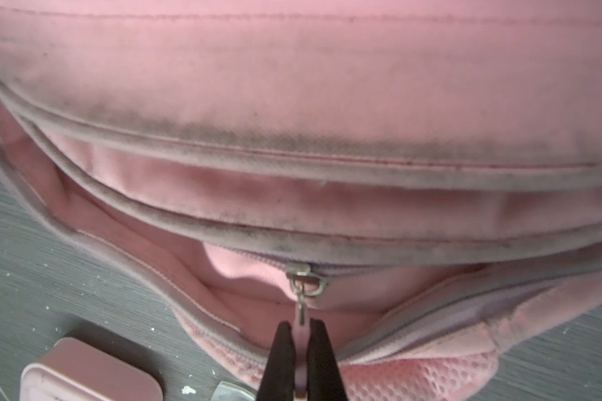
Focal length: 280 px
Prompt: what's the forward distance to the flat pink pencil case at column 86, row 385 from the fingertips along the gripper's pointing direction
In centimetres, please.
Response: 4.2 cm

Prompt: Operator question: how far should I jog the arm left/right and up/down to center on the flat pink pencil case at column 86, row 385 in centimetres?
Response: 13.6 cm to the left, 10.5 cm down

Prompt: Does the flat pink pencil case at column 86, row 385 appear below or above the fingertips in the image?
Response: below

